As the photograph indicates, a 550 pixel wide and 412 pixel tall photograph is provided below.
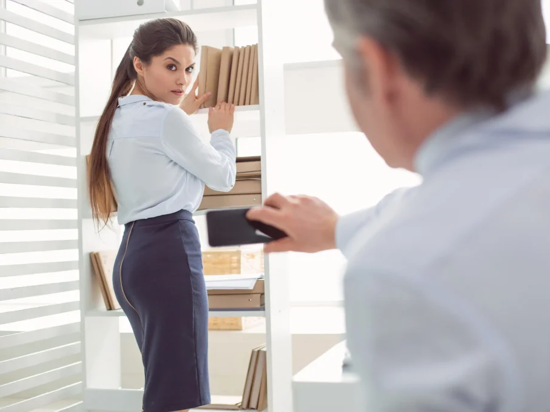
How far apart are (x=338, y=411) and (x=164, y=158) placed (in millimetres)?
1115

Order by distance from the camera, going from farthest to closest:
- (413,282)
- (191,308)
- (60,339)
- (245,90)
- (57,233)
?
(57,233)
(60,339)
(245,90)
(191,308)
(413,282)

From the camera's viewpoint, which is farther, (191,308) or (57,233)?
(57,233)

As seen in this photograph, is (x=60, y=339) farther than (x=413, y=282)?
Yes

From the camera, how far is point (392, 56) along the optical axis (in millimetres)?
394

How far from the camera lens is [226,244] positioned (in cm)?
74

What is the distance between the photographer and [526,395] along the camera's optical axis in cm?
33

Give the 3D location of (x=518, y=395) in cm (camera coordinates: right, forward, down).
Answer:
(13, 33, 10)

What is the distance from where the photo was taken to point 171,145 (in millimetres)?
2008

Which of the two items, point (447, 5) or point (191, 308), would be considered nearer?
point (447, 5)

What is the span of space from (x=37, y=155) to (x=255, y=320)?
1.29 metres

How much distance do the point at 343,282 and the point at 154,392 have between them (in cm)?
170

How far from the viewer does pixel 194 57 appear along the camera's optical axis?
7.23 feet

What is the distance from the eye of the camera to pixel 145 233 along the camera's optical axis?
1998mm

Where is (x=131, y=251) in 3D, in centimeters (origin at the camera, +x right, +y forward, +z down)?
(-46, 200, 15)

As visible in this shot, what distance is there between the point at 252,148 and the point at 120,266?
1.33m

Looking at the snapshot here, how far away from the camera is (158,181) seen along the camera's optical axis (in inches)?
79.6

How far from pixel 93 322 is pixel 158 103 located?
97 cm

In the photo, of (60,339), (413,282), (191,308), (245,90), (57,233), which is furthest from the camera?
(57,233)

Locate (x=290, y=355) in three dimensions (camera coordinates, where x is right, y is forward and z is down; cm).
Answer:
(6, 245, 60)

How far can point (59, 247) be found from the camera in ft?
8.80

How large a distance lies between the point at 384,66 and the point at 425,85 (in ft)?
0.10

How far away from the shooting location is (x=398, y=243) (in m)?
0.34
